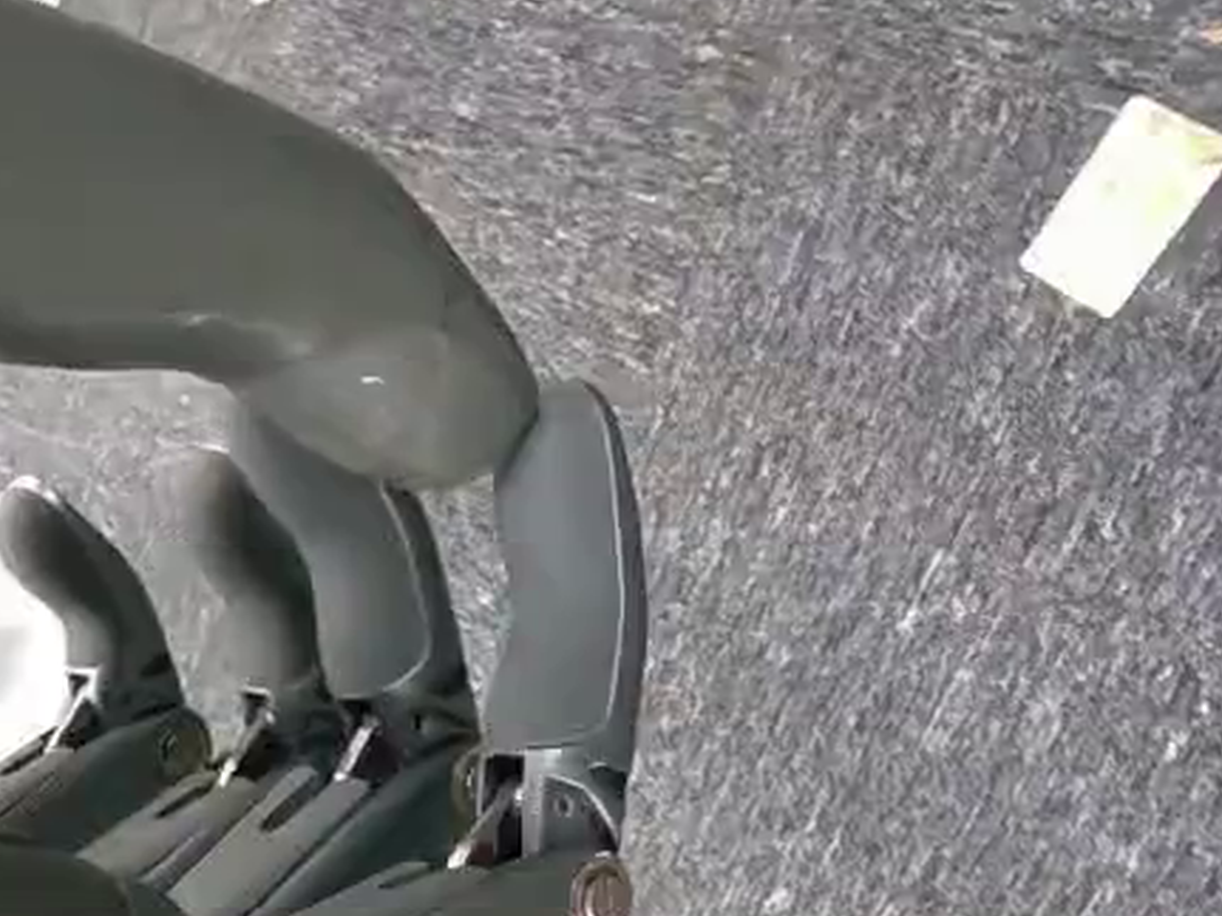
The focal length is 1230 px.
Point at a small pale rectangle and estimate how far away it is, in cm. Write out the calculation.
Location: (1146, 180)
Opposite edges: (1081, 173), (1175, 236)
Apparent size = √((1175 − 1081)² + (236 − 173)²) = 113 px
Real size ≈ 5.4 cm
Distance from the camera = focal length × real size / apparent size = 1230 × 5.4 / 113 = 58.8 cm
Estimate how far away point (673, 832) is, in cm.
73.8
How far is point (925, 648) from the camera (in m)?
0.637
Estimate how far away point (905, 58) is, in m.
0.636
